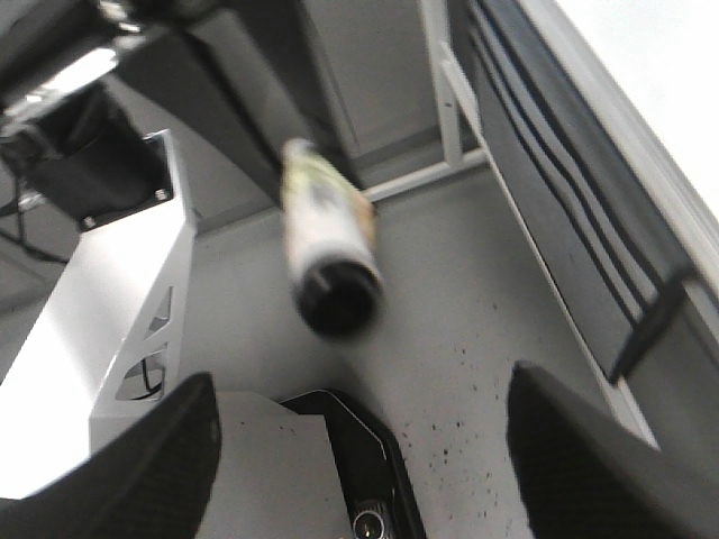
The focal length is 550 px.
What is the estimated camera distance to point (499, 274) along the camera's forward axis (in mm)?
1142

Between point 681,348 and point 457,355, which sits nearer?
point 681,348

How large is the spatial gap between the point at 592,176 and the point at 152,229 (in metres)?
0.375

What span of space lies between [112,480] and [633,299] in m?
0.456

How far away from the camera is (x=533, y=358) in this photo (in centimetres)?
105.1

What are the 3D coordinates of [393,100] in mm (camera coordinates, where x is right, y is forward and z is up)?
(58, 1073, 306)

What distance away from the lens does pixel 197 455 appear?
0.319 ft

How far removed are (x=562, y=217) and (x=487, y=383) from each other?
0.578 m

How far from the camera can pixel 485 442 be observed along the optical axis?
100.6cm

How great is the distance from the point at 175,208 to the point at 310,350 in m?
0.740

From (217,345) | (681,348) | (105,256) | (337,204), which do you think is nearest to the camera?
(337,204)

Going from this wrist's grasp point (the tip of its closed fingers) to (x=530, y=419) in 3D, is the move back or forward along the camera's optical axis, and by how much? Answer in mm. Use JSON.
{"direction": "back", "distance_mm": 18}

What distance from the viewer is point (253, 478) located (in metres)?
0.673

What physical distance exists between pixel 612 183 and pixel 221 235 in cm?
110.1

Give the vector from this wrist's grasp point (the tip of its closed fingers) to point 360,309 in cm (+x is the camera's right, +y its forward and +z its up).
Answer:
(-0.2, 0.1, 2.1)

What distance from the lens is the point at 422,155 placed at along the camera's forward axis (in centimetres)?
122.2

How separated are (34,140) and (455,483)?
86.6 centimetres

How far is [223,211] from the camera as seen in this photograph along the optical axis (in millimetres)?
1307

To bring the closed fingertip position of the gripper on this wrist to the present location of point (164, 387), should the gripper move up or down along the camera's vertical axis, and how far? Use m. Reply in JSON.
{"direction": "down", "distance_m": 0.104}

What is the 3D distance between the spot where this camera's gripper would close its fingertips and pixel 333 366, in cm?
105.7

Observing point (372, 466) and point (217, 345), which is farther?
point (217, 345)

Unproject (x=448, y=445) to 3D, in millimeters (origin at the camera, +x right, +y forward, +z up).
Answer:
(156, 1020, -346)

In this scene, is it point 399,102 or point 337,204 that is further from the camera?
point 399,102

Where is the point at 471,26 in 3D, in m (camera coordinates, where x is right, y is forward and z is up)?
(0.123, 0.636, 0.266)

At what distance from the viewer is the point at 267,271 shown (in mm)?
1300

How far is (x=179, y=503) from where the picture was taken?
0.090m

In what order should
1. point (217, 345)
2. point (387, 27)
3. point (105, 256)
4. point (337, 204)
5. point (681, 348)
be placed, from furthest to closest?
point (217, 345) > point (387, 27) > point (105, 256) > point (681, 348) > point (337, 204)
